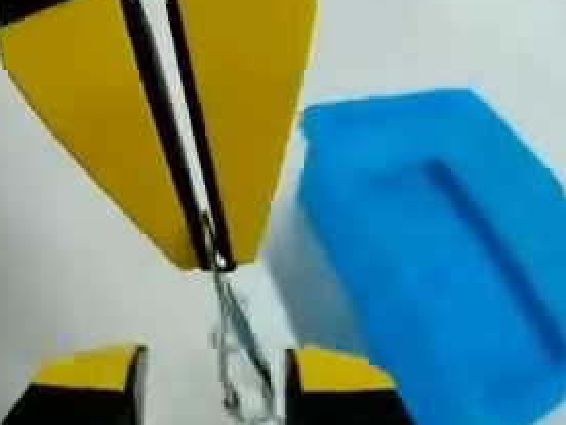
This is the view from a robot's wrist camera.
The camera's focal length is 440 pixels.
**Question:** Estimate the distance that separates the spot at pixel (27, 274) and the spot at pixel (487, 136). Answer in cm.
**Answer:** 25.9

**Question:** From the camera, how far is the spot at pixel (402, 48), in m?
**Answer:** 0.390

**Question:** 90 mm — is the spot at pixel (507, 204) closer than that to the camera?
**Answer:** No.

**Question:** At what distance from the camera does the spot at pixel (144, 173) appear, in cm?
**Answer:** 6.9

